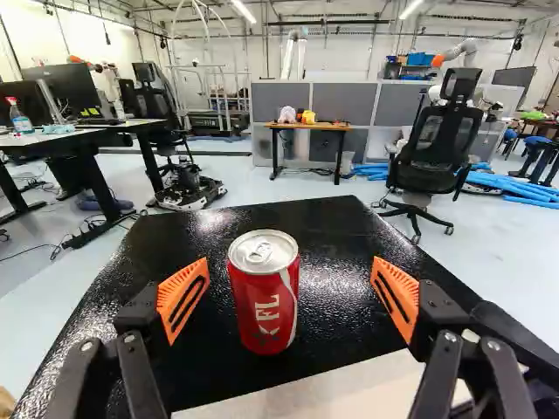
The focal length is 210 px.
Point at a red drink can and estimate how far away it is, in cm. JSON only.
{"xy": [264, 291], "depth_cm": 15.4}
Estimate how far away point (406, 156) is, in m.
1.658
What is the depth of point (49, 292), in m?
1.183
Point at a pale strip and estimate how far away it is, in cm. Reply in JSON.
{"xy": [324, 388], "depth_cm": 17.3}
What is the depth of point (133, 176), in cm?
292.0
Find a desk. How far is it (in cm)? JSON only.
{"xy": [79, 140], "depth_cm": 124.5}
